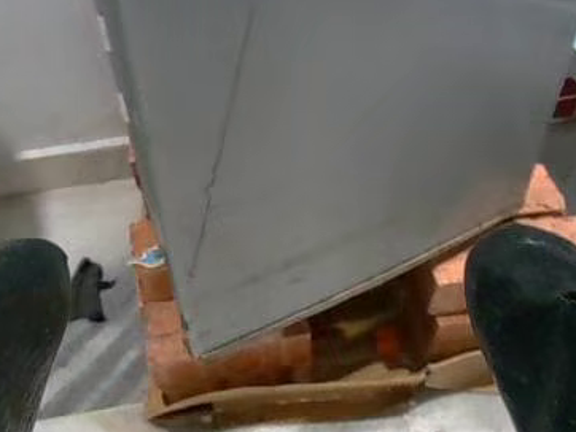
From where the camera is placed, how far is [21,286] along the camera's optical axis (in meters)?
0.079

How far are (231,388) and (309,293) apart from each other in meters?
0.223

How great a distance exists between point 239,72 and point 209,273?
205 millimetres

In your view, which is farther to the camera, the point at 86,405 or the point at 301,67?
the point at 86,405

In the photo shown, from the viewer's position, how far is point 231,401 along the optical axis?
82.0cm

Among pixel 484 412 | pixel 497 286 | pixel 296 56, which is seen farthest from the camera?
pixel 484 412

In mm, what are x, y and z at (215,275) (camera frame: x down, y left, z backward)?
(56, 68, -590)

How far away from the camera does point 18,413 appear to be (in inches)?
3.09

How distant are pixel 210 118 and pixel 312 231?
19.8cm

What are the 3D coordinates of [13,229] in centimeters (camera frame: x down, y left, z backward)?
(2.5, 50.4, -113.1)

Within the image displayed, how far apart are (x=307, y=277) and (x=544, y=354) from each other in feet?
1.957

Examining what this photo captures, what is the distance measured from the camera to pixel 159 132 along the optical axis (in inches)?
17.79

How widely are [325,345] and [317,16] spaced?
22.51 inches

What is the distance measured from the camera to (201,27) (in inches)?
16.38

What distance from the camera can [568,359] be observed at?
0.077m

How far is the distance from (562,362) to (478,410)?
0.847 m

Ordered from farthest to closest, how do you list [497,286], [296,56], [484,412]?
[484,412], [296,56], [497,286]

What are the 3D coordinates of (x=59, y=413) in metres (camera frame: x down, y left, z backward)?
(0.282, 0.326, -0.876)

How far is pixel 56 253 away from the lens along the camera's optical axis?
96 millimetres

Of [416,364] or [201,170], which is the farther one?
[416,364]

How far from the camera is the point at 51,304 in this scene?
91 mm

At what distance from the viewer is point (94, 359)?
0.934 meters
